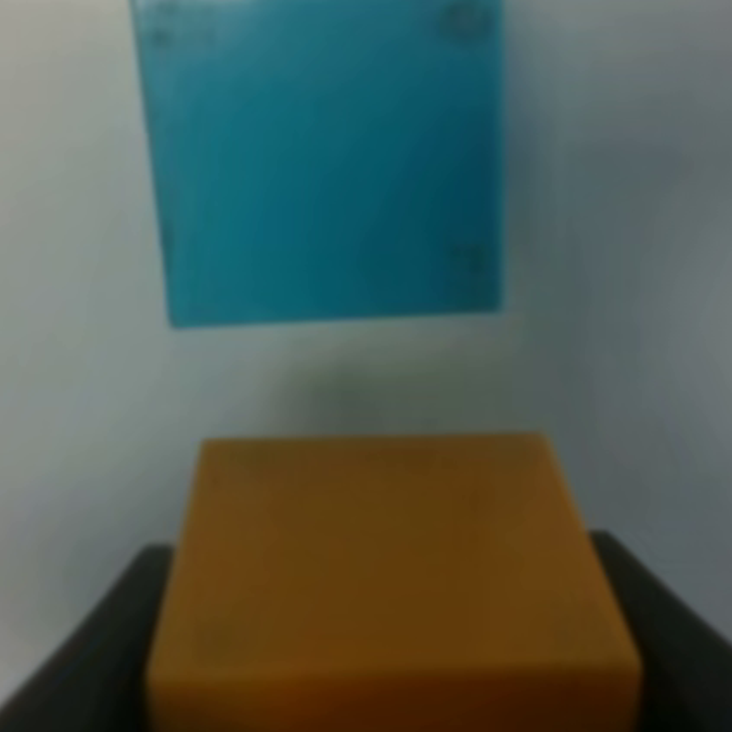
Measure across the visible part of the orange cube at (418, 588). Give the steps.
True size ≈ 4.2 cm
Opposite edges: (166, 588), (608, 588)
Size in pixels = 608 - 166 = 442 px
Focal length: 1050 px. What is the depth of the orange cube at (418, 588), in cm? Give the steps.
Distance from the camera = focal length · true size / size in pixels = 1050 · 4.2 / 442 = 10.0 cm
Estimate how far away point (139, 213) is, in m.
0.162
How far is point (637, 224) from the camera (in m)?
0.167
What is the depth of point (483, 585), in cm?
10.0
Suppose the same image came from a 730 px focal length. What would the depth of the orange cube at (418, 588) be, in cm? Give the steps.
Distance from the camera = focal length · true size / size in pixels = 730 · 4.2 / 442 = 6.9 cm
